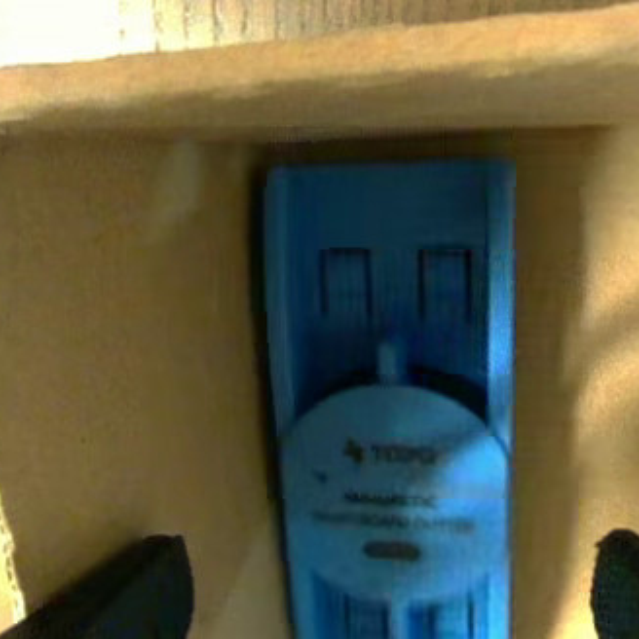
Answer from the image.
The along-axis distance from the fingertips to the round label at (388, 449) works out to 1.8 inches.
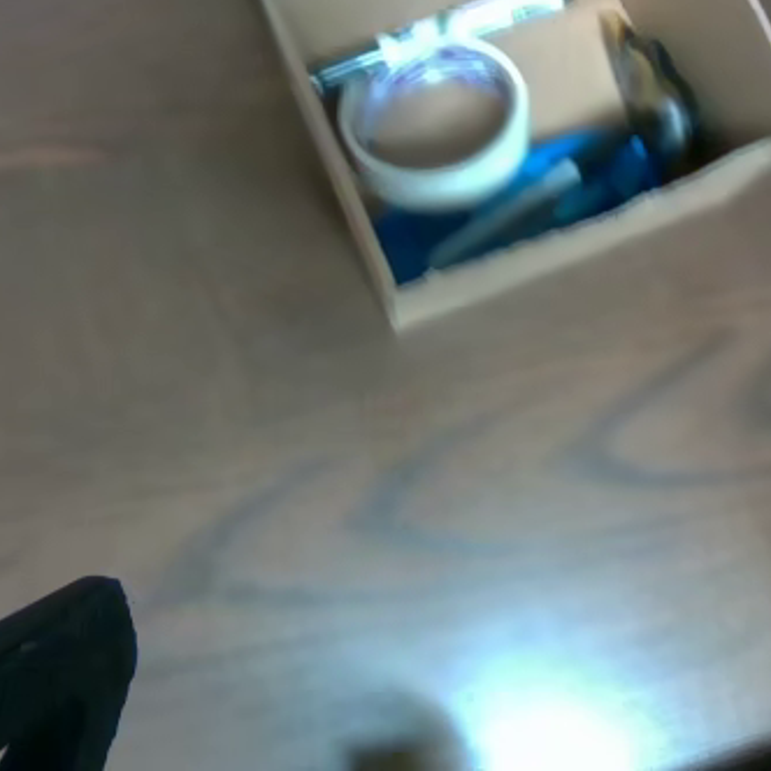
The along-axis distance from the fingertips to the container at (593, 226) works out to 9.6 inches.
